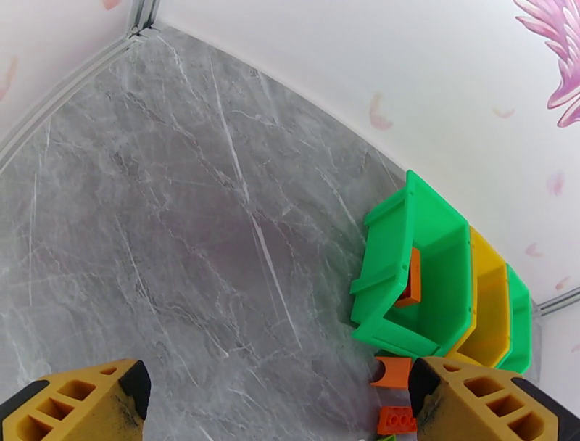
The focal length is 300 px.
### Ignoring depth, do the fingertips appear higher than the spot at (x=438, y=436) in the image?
Yes.

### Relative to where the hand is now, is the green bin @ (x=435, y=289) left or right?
From what I can see, right.

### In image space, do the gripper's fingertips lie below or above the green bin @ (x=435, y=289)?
The gripper's fingertips appear below the green bin @ (x=435, y=289) in the image.

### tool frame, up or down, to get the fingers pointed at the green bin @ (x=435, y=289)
Shift down.

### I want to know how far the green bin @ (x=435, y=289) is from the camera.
Maybe 32.7 centimeters.

